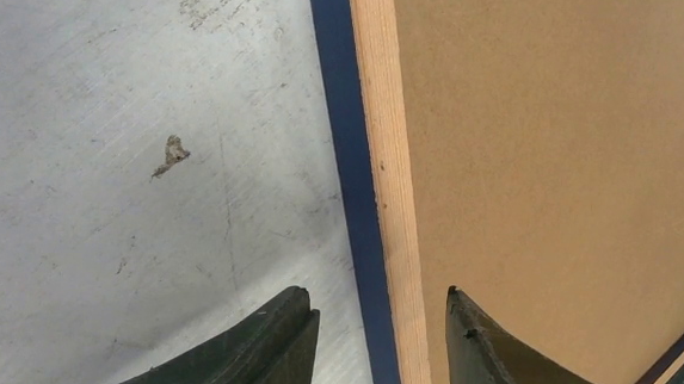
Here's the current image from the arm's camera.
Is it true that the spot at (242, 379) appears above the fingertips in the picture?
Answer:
No.
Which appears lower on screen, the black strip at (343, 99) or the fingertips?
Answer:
The fingertips.
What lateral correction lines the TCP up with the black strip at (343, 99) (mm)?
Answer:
Left: 11 mm.
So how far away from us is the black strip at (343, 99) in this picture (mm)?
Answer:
153 mm.
